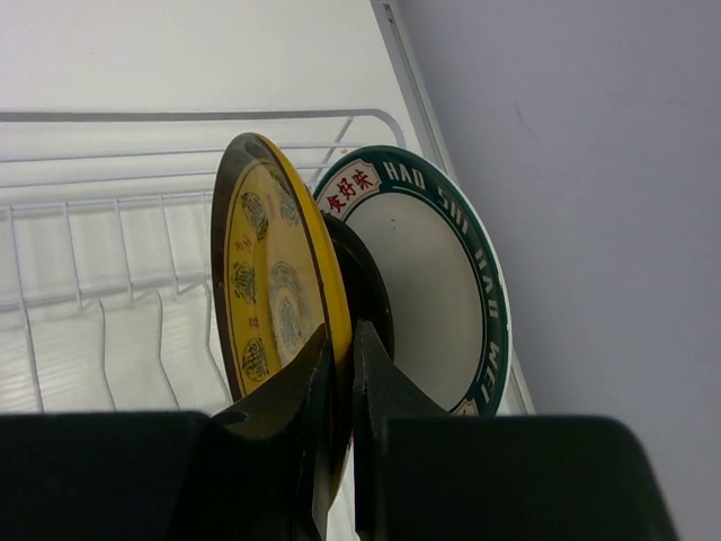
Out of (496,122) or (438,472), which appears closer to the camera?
(438,472)

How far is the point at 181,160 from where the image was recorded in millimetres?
358

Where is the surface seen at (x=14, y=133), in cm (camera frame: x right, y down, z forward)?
(-24.7, -9.9, 31.2)

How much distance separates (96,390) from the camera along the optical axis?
0.303 metres

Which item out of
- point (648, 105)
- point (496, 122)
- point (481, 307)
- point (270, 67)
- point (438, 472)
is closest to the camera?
point (438, 472)

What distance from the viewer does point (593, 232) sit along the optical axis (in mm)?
385

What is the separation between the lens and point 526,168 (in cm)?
42.9

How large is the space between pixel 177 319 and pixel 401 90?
0.322m

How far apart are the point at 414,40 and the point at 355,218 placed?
11.70 inches

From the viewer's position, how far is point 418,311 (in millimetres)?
274

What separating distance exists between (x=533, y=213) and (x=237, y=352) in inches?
12.75

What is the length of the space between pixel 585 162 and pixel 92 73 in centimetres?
40.4

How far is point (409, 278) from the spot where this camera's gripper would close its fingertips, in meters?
0.134

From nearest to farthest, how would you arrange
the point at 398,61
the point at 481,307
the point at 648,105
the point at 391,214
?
the point at 481,307
the point at 391,214
the point at 648,105
the point at 398,61

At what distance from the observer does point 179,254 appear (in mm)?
343

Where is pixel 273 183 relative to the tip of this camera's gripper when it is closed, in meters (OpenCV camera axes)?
(-0.031, -0.055, 0.029)

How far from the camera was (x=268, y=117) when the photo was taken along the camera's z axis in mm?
279

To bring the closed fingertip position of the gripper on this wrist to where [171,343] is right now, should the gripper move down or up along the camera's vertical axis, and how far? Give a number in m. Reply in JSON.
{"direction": "down", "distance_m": 0.032}

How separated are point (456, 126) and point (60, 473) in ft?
1.659

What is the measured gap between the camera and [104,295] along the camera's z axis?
0.316m

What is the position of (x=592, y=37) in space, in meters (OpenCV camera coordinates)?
(0.178, -0.183, 0.342)

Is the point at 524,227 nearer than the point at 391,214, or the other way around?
the point at 391,214

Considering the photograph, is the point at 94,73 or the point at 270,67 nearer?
the point at 94,73

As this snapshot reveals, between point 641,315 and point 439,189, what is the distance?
0.245 metres

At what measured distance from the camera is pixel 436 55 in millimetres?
490

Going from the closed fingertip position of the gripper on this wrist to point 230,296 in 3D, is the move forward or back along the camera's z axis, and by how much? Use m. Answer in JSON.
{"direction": "forward", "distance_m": 0.084}

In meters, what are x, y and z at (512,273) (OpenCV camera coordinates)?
(0.159, -0.001, 0.475)
